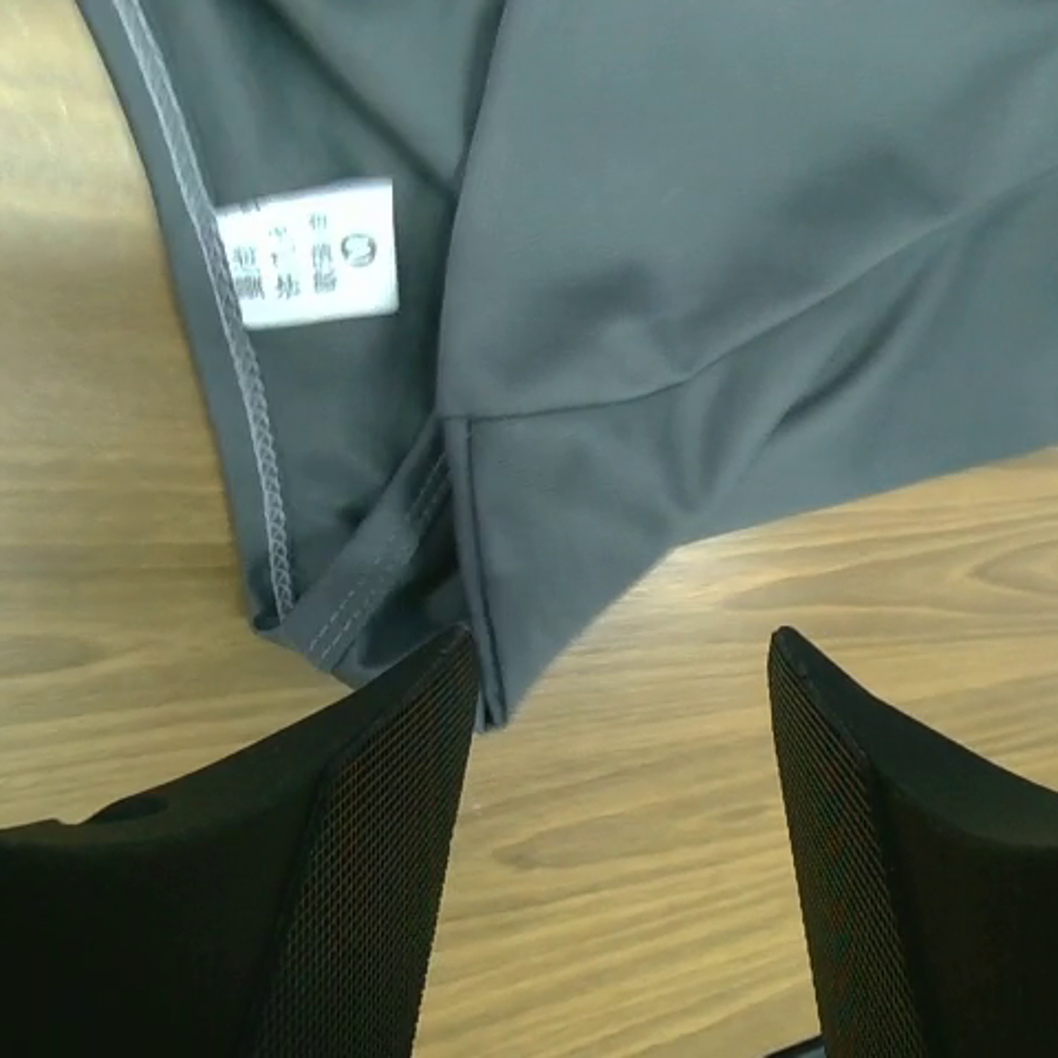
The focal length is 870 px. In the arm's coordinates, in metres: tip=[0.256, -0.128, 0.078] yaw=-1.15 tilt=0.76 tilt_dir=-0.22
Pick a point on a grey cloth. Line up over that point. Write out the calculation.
Grey cloth: at (752, 263)
Where the gripper would land: (523, 575)
Gap right in the image: about 0.063 m
Gap up in the image: about 0.065 m
Image right, in the arm's axes = (cos(yaw), sin(yaw)) = (cos(-1.15), sin(-1.15)) = (0.408, -0.913)
Image up, in the arm's axes = (-sin(yaw), cos(yaw)) = (0.913, 0.408)
Move = gap right * image right + gap up * image up = 0.063 * (0.408, -0.913) + 0.065 * (0.913, 0.408) = (0.085, -0.031) m
New position = tip + move = (0.256, -0.128) + (0.085, -0.031) = (0.341, -0.159) m
Distance to move = sqrt(0.085^2 + (-0.031)^2) = 0.090 m
Lined up to begin with (within 0.02 m)? 0.090 >= 0.02, so no
